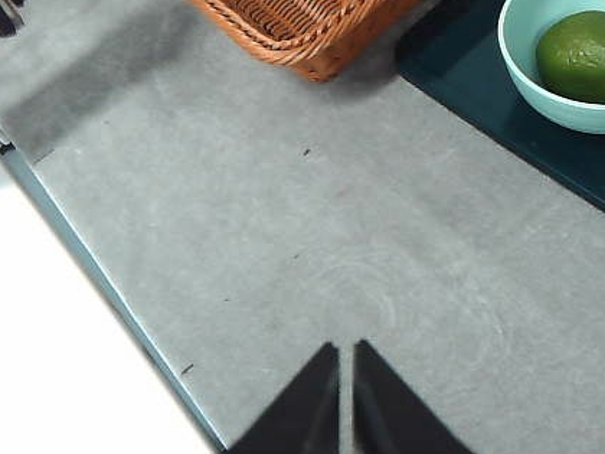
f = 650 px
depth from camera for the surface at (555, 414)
31.7 centimetres
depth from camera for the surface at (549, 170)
37.5 centimetres
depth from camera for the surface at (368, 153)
42.3 centimetres
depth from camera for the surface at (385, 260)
38.3 centimetres
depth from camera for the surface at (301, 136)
44.7 centimetres
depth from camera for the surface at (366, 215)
40.1 centimetres
